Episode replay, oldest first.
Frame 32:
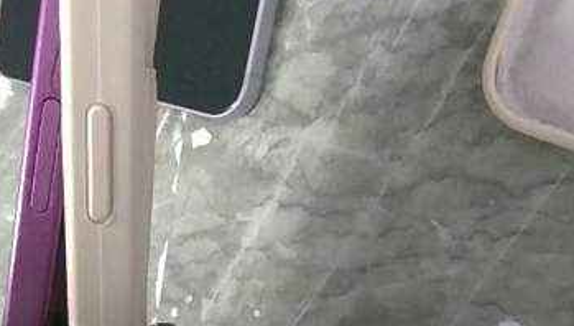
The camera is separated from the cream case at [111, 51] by 0.100 m.
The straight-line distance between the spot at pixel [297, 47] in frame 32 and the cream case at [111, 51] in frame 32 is 0.122 m.
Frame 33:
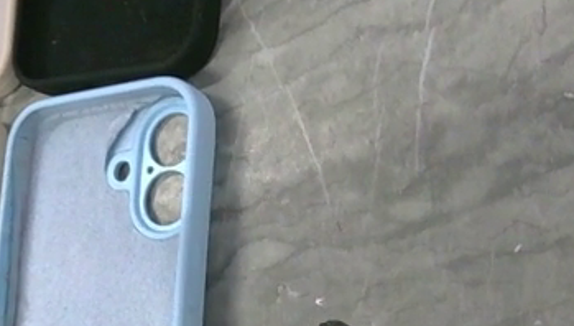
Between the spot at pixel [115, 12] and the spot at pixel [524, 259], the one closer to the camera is the spot at pixel [524, 259].
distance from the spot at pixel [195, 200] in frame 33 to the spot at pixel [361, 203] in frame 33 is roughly 0.044 m
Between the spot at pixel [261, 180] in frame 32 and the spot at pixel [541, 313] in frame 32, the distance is 0.087 m.
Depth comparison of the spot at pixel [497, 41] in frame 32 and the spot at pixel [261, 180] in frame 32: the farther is the spot at pixel [261, 180] in frame 32.
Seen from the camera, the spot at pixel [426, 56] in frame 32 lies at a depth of 0.194 m.
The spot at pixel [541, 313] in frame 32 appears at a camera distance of 0.173 m.
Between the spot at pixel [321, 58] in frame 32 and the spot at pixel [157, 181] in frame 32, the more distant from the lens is the spot at pixel [157, 181] in frame 32.
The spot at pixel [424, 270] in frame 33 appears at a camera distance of 0.174 m.
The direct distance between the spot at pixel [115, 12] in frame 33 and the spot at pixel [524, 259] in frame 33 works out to 0.140 m.
